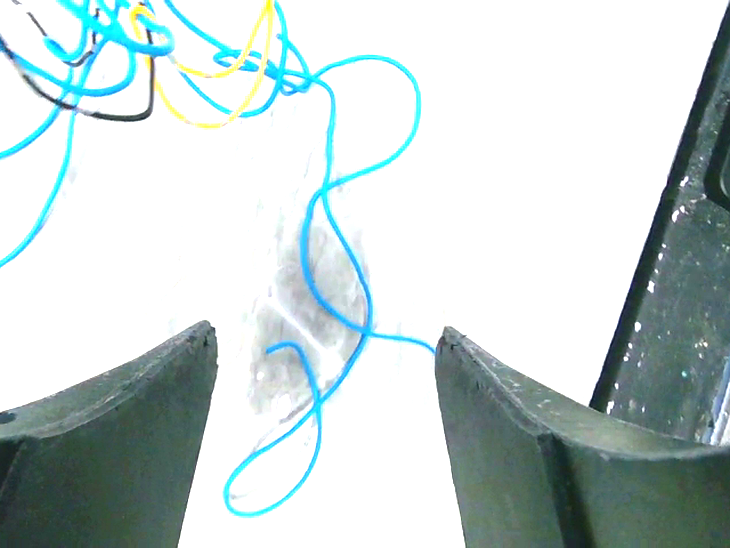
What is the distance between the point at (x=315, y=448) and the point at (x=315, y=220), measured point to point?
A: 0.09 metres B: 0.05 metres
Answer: A
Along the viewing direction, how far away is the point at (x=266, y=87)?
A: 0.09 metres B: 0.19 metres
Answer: B
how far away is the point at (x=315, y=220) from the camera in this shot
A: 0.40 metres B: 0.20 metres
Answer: B
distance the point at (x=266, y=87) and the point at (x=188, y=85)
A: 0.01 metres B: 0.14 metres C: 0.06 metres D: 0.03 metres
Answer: D
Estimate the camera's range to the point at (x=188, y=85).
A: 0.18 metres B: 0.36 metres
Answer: A
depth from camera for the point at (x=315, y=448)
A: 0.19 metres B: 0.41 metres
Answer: A
